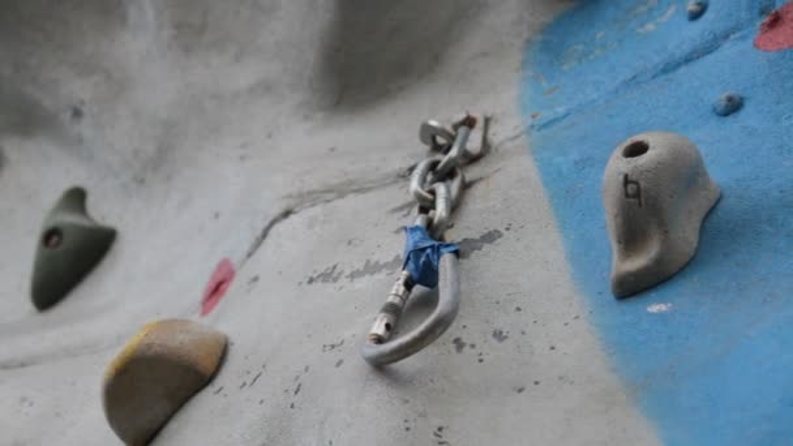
what depth is the carabiner at [428, 324] at
Report lengths in mm. No need to be exact. Number only.
Answer:
839
Is the climbing hold at [654, 208] farther from the camera than the spot at pixel [367, 64]? True or false?
Answer:
false
what is distance of the blue tape on carabiner at [424, 256] to the camera
Report lengths in mm. No need to be exact. Number only.
Answer:
909
Can you tell how far the spot at pixel [690, 191] is from the camera, in mm? No need to be exact. Number only.
Answer:
856
Give the 3D distance separating the carabiner at [428, 324] and the spot at pixel [453, 63]. Report lengths in mm. No need to be exact. Number only.
Answer:
474
